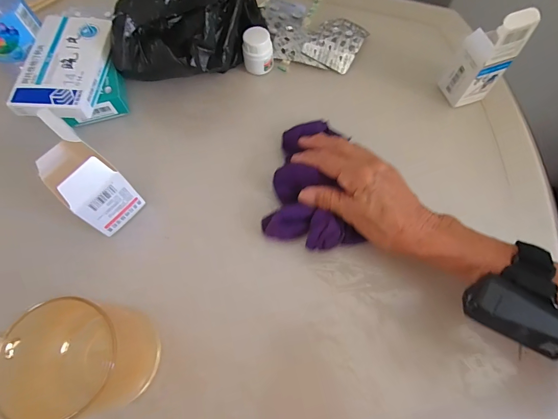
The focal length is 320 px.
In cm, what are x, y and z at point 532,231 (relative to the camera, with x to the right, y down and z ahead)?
(26.2, 2.2, 33.5)

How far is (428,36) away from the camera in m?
0.45

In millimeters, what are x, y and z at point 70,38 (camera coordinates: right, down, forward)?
(-240, -197, 374)

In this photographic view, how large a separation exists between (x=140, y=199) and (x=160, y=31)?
0.595ft

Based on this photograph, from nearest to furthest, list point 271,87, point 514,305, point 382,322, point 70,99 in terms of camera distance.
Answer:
point 514,305
point 382,322
point 70,99
point 271,87

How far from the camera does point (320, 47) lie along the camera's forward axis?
0.42 meters

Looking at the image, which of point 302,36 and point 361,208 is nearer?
point 361,208

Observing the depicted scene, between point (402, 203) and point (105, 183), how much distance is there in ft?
0.87

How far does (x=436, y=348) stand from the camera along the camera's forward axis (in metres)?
0.29

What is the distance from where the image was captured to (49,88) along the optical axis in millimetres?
349

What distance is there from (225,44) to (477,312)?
360mm

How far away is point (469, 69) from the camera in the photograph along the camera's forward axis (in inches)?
13.83

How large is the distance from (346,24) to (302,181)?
254mm

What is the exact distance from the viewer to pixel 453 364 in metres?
0.29

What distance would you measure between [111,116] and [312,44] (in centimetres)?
26.7

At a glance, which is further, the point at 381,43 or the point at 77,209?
the point at 381,43

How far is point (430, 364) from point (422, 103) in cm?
29.7

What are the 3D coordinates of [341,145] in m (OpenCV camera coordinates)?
(0.062, -0.063, 0.321)

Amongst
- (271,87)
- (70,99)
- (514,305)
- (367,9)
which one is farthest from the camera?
(367,9)

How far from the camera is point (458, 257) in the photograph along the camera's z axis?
0.26 m

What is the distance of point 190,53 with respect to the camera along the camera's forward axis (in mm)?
345

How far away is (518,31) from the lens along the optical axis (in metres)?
0.31

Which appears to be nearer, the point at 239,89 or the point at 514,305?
the point at 514,305
